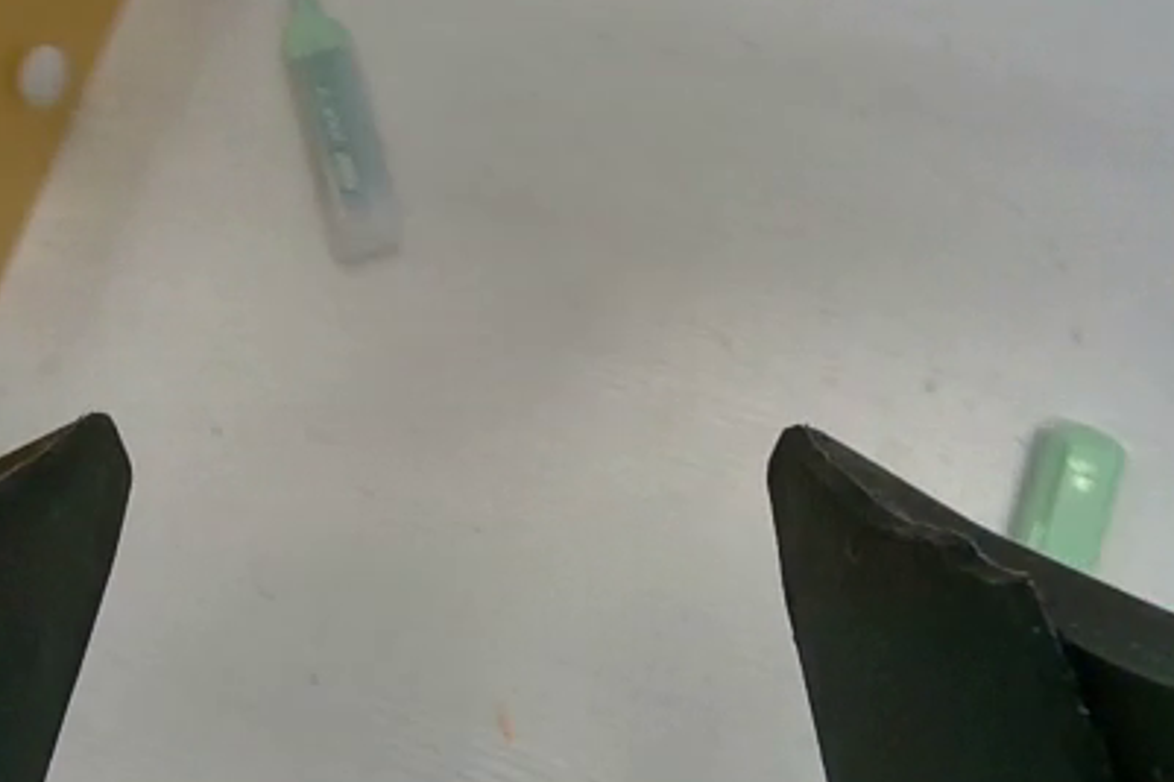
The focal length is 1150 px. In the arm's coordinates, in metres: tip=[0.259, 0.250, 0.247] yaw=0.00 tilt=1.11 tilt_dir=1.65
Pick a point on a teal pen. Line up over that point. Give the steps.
Teal pen: pixel (338, 130)
Where the gripper would land: (590, 532)
Error right in the image ≈ -0.083 m
Error up in the image ≈ 0.134 m
Image right, in the arm's axes = (cos(yaw), sin(yaw)) = (cos(0.00), sin(0.00)) = (1.000, 0.000)
Image up, in the arm's axes = (-sin(yaw), cos(yaw)) = (0.000, 1.000)
Move = error right × image right + error up × image up = -0.083 × (1.000, 0.000) + 0.134 × (0.000, 1.000) = (-0.083, 0.134) m
New position = tip + move = (0.259, 0.250) + (-0.083, 0.134) = (0.176, 0.384) m
Length of the move = √((-0.083)² + 0.134²) = 0.158 m
Lined up before moving (within 0.02 m)? 0.158 ≥ 0.02, so no
